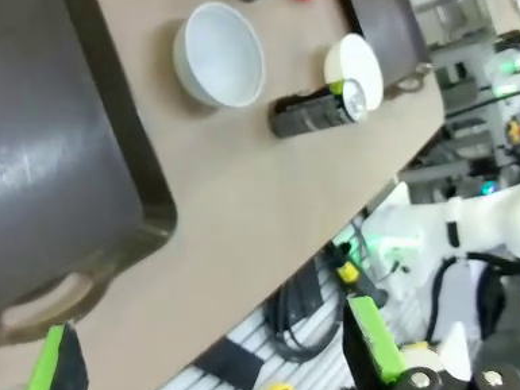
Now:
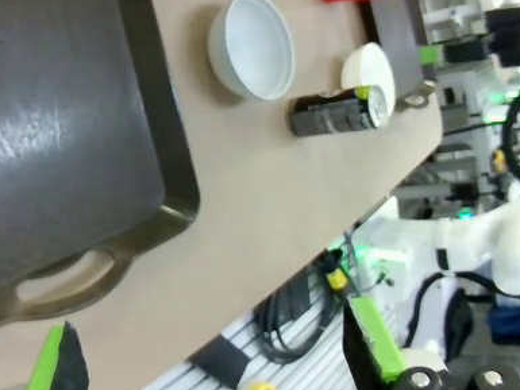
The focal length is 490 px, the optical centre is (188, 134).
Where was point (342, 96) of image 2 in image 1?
[318, 93]
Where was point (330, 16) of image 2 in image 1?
[306, 12]
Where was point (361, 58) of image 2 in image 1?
[340, 51]
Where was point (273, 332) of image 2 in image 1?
[286, 332]
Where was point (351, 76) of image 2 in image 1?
[333, 70]
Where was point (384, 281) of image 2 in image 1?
[399, 269]
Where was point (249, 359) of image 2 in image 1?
[263, 361]
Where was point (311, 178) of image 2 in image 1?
[300, 178]
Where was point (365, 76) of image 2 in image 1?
[345, 69]
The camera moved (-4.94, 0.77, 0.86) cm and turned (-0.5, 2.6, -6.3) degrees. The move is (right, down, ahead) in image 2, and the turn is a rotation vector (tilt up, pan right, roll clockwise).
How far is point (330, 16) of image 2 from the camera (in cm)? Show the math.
Same point in image 1: (306, 12)
Lens distortion: too large to triangulate
Depth ≈ 70.9 cm
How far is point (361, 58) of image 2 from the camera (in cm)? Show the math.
Same point in image 1: (340, 51)
Lens distortion: too large to triangulate
Depth ≈ 66.1 cm
